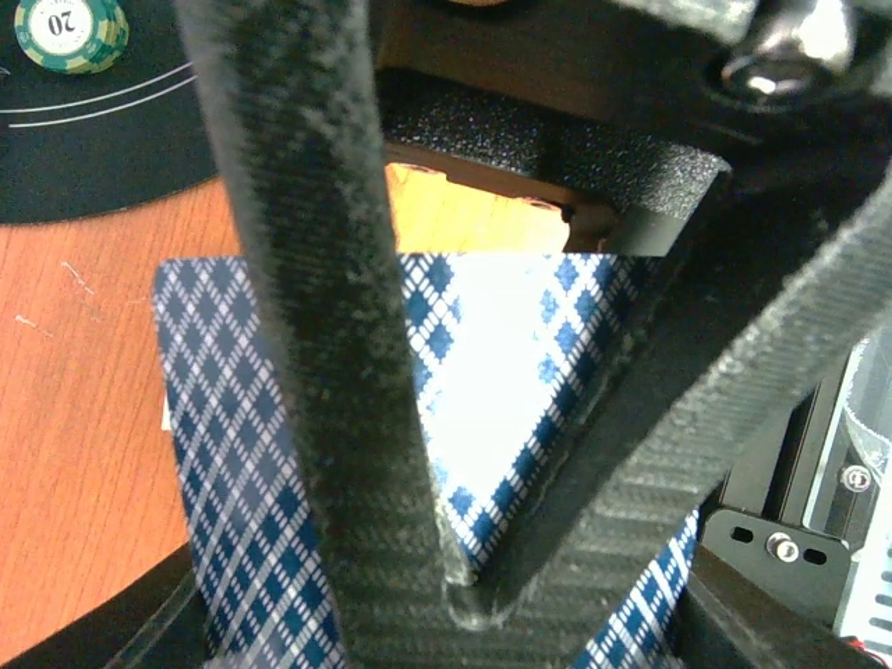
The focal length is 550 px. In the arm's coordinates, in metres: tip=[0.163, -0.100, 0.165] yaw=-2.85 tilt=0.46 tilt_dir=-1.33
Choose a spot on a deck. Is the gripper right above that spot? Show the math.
Deck: pixel (502, 377)
Going straight down, the gripper lands at: (444, 533)
Error right in the image ≈ 0.006 m
Error up in the image ≈ 0.030 m
Image right, in the arm's axes = (cos(yaw), sin(yaw)) = (cos(-2.85), sin(-2.85)) = (-0.958, -0.287)
Image up, in the arm's axes = (-sin(yaw), cos(yaw)) = (0.287, -0.958)
Move = error right * image right + error up * image up = 0.006 * (-0.958, -0.287) + 0.030 * (0.287, -0.958) = (0.003, -0.030) m
Goal = tip + move = (0.163, -0.100) + (0.003, -0.030) = (0.166, -0.130) m
Length of the move = sqrt(0.003^2 + (-0.030)^2) = 0.030 m
Lined up (within 0.02 m)? 0.030 >= 0.02, so no
